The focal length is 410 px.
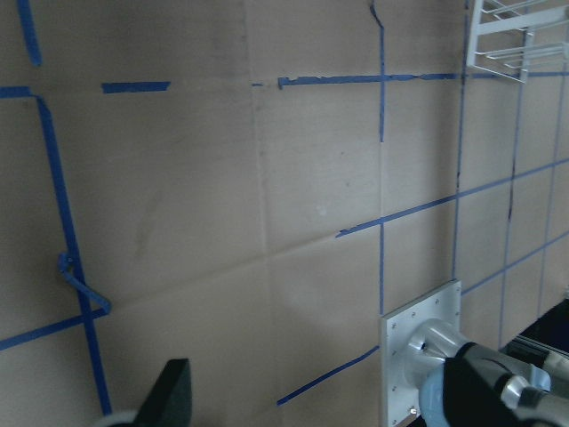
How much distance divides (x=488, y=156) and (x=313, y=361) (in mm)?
548

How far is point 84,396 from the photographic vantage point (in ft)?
1.418

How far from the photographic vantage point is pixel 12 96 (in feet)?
1.148

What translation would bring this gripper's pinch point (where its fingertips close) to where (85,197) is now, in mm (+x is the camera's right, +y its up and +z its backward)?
(-209, 73, -239)

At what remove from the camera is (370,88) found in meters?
0.608

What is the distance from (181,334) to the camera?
492 millimetres

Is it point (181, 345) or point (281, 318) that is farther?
point (281, 318)

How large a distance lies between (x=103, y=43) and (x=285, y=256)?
0.335m

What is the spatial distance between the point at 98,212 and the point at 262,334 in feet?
0.916

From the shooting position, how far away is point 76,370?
424 millimetres

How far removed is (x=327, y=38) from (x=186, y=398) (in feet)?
1.665

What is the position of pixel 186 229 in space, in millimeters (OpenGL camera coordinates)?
(-118, -18, -474)

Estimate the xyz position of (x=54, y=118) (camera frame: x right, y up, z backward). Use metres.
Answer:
(-0.212, 0.085, -0.371)

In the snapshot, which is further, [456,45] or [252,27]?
[456,45]

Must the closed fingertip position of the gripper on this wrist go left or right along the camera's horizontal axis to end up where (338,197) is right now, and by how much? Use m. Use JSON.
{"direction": "right", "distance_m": 0.062}

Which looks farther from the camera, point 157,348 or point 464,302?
point 464,302

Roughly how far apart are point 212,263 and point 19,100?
260mm

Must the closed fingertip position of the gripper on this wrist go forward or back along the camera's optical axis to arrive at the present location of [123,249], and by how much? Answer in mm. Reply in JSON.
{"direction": "forward", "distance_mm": 272}

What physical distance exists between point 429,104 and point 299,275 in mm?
369

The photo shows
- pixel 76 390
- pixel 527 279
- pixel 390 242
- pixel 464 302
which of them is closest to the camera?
pixel 76 390

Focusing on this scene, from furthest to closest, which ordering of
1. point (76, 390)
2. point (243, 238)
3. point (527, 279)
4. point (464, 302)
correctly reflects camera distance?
point (527, 279) > point (464, 302) > point (243, 238) > point (76, 390)

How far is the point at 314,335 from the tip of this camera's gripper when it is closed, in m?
0.489

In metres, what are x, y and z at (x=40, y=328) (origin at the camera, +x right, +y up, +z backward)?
(-0.240, -0.112, -0.397)

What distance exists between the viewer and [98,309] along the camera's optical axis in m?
0.428

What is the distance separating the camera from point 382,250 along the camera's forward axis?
0.690m

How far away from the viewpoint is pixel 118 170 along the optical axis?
416 mm

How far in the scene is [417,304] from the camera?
2.498 ft
